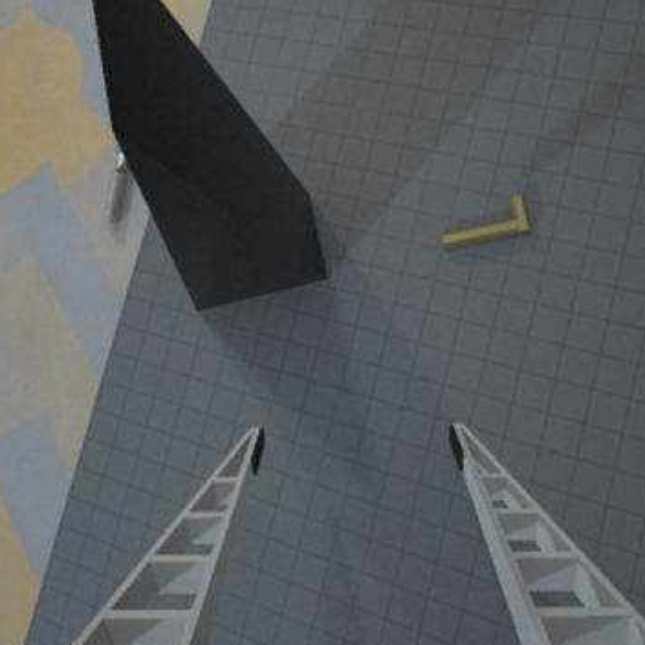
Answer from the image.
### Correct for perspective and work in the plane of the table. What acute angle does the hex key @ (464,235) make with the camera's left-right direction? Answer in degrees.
10

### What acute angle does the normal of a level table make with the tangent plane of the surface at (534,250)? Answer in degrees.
90

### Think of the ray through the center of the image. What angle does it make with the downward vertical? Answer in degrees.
12

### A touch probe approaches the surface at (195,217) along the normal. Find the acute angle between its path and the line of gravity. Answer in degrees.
90

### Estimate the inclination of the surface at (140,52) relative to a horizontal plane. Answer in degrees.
90

